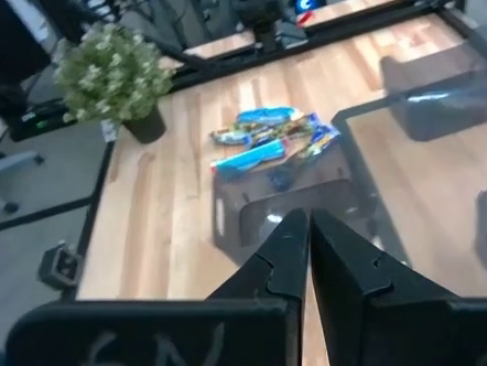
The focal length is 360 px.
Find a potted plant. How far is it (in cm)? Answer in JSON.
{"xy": [114, 83], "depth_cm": 56.1}
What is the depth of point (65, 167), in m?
2.14
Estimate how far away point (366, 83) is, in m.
0.67
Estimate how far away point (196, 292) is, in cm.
46.2
